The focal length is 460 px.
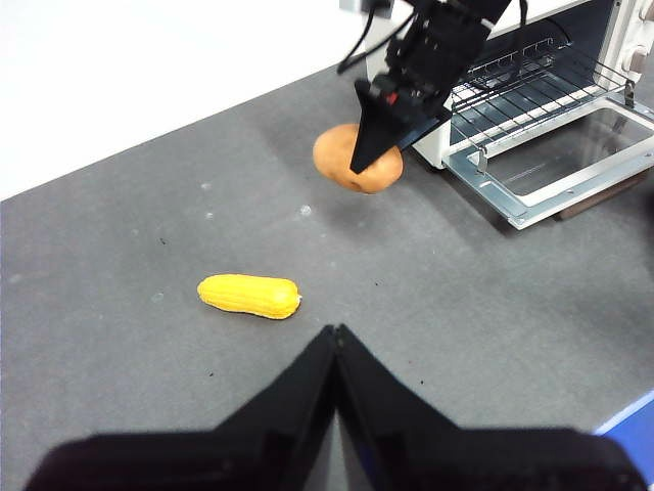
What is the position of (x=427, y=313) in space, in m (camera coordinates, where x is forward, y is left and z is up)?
(0.531, -0.106, -0.077)

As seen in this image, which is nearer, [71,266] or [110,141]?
[71,266]

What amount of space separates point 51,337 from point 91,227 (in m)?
0.194

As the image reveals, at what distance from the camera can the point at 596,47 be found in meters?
0.680

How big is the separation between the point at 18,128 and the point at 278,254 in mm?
481

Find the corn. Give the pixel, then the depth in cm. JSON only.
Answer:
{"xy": [250, 295], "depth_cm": 54.1}

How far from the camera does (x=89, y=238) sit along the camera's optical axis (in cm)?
70.4

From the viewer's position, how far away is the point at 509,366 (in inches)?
18.73

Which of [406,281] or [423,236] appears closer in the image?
[406,281]

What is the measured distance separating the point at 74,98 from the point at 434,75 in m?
0.614

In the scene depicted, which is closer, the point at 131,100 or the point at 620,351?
the point at 620,351

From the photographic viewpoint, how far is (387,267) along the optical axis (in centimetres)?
58.3

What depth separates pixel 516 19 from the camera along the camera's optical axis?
1.733 ft

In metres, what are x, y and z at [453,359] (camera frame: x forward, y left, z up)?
(0.489, -0.125, -0.119)

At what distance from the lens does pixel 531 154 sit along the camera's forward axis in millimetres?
666

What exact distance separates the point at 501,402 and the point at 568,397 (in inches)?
2.48

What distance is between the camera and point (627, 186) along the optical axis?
601 millimetres

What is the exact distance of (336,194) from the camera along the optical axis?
2.251 feet

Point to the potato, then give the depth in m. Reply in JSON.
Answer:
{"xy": [347, 158], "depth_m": 0.476}
